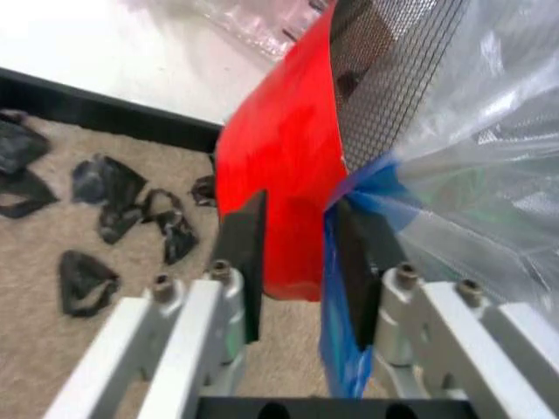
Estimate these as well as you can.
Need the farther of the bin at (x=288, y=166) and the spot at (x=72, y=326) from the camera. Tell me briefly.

Looks like the spot at (x=72, y=326).

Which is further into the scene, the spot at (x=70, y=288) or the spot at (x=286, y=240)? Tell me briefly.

Probably the spot at (x=70, y=288).

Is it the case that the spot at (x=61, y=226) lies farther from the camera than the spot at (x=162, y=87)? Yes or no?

No.

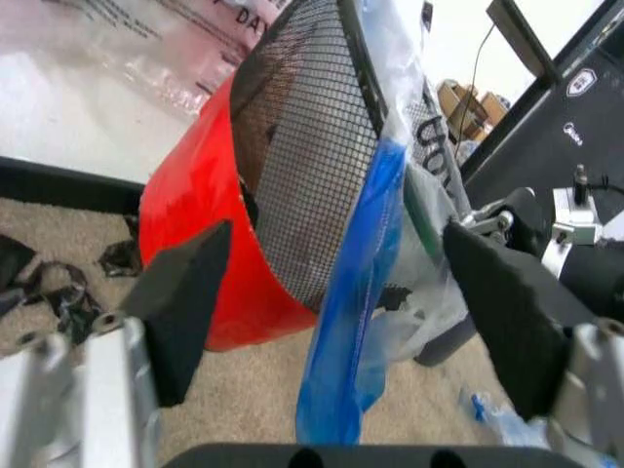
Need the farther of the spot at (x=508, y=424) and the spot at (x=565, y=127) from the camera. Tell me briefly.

Looks like the spot at (x=508, y=424).

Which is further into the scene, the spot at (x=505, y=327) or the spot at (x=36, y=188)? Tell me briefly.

Probably the spot at (x=36, y=188).

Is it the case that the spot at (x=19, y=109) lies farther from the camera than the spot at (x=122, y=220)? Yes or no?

No.

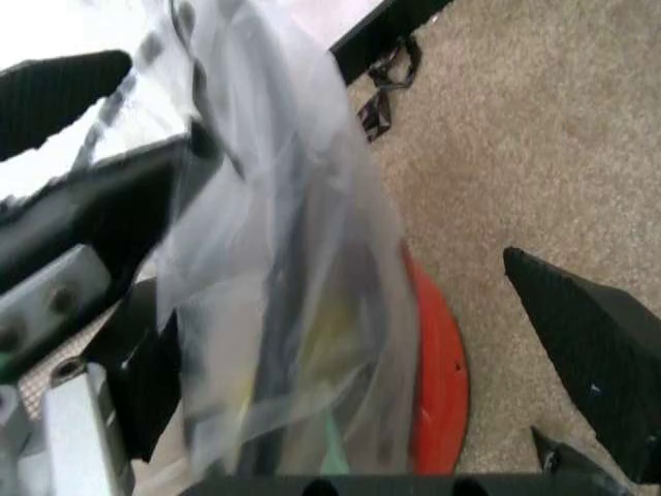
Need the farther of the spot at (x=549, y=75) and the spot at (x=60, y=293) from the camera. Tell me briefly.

Looks like the spot at (x=549, y=75).

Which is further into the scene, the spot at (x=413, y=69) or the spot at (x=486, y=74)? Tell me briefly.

Probably the spot at (x=413, y=69).

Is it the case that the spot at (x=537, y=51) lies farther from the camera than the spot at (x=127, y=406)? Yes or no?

Yes.

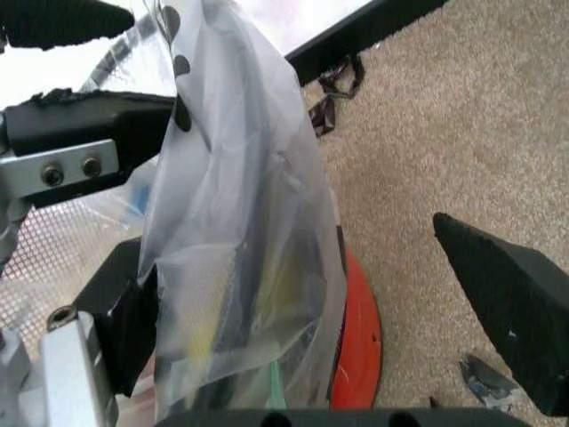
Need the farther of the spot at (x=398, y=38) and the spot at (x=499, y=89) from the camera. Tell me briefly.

Looks like the spot at (x=398, y=38).

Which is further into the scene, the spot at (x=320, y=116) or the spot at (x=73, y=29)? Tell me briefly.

Probably the spot at (x=320, y=116).

